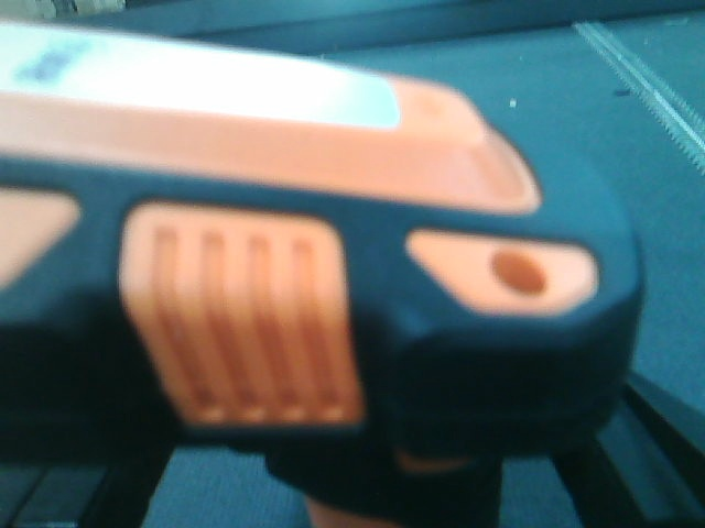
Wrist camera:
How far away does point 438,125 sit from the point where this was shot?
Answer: 7 cm
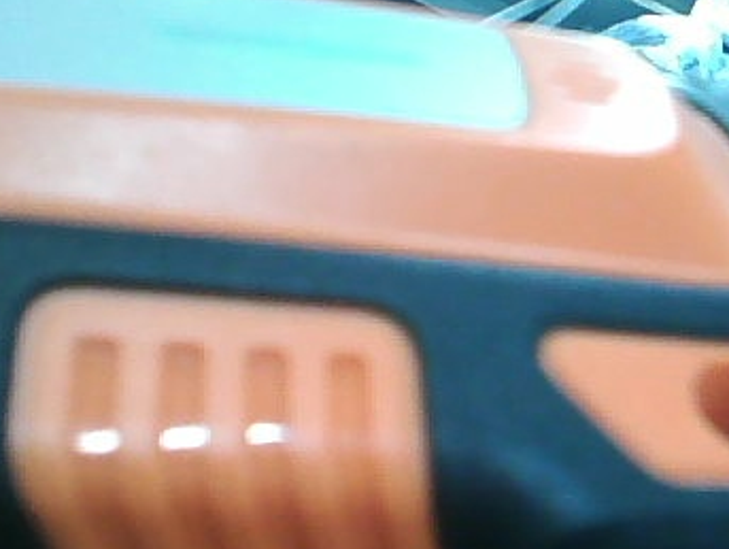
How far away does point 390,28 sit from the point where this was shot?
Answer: 9 cm
